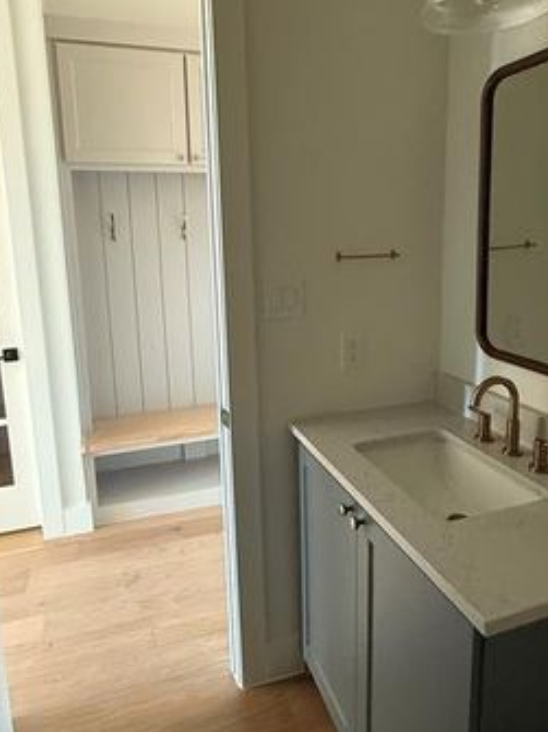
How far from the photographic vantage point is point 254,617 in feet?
5.95

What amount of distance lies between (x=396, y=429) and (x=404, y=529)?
554 mm

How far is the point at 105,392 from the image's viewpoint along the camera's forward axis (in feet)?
10.1

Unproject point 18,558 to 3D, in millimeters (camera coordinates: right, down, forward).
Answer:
(-1156, 857, 2632)

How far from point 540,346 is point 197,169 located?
1955mm

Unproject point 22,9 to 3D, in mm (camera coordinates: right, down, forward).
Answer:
(-1042, -1489, 2218)

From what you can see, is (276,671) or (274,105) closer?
(274,105)

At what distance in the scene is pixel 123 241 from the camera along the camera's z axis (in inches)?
115

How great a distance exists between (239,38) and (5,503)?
238 cm

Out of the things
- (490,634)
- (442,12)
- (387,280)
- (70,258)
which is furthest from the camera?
(70,258)

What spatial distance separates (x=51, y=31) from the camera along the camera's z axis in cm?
237

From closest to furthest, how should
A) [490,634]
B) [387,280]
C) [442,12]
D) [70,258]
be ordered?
1. [490,634]
2. [442,12]
3. [387,280]
4. [70,258]

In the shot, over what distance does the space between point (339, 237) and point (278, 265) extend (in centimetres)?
21

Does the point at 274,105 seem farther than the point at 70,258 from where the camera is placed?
No

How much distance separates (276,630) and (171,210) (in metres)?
2.10

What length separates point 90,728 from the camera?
176cm

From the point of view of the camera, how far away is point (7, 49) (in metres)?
2.23

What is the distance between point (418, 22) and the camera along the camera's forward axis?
152cm

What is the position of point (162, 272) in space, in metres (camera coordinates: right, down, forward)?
(-0.61, -0.53, 3.02)

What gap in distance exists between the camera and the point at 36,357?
2545mm

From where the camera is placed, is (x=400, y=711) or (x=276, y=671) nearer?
(x=400, y=711)

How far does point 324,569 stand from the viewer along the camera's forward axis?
5.20ft

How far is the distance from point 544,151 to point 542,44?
0.25 m
